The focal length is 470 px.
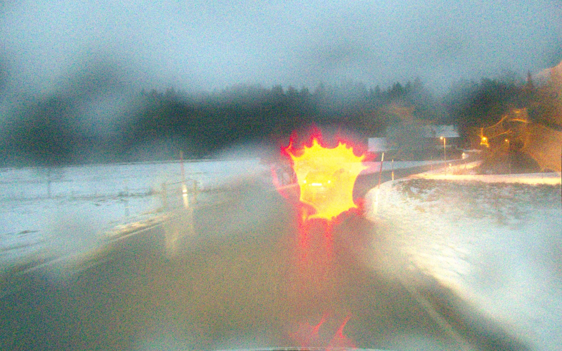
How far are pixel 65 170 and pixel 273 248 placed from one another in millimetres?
72793

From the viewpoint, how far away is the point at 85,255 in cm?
877

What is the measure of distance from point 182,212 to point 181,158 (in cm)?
240

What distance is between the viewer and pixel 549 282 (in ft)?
23.1

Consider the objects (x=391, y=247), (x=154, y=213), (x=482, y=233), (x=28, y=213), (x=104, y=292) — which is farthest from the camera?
(x=28, y=213)

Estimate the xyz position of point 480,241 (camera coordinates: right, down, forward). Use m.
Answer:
(4.40, 1.48, 10.66)

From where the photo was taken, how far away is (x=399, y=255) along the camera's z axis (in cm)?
958

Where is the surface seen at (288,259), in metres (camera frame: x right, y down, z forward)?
(0.06, 1.49, 8.52)

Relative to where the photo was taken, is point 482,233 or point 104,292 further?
point 482,233

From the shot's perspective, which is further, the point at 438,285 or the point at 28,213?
the point at 28,213

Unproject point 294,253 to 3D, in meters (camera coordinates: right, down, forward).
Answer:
(0.17, 1.45, 8.88)

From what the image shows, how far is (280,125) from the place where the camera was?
221 ft

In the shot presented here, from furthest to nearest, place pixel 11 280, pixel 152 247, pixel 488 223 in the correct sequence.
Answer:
pixel 488 223 → pixel 152 247 → pixel 11 280

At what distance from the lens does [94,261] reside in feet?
26.3

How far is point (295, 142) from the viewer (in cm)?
6768

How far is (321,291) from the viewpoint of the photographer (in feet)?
20.6

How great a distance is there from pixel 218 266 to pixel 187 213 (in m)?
11.3

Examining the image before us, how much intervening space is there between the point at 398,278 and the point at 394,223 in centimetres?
754

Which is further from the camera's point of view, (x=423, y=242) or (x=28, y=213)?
(x=28, y=213)

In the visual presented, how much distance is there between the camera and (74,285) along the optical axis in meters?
6.42

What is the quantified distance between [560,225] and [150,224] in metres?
10.8

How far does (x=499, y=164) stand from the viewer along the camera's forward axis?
78.2 m

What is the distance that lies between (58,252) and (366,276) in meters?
5.78
